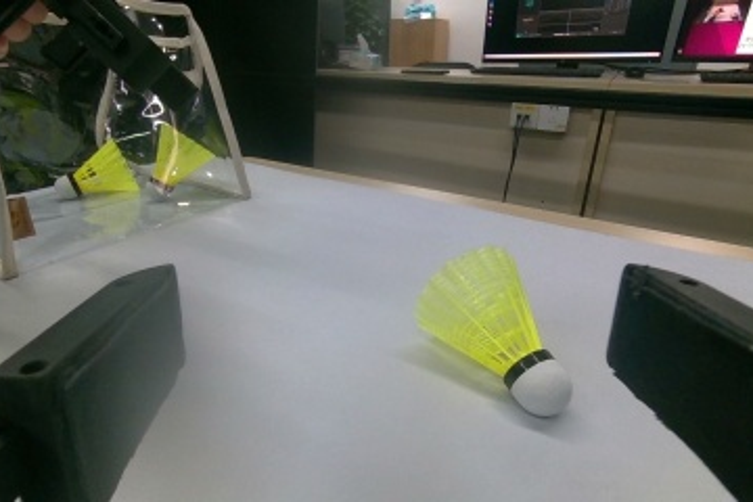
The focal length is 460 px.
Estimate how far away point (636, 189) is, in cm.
121.0
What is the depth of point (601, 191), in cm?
126.1
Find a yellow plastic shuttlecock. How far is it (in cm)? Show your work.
Location: (471, 310)
Endpoints: (440, 271), (562, 366)
Size in pixels = √((562 − 440)² + (366 − 271)²) = 155 px
Actual size ≈ 7.6 cm
Distance from the camera = focal length × actual size / size in pixels = 460 × 7.6 / 155 = 22.6 cm
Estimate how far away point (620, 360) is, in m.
0.082
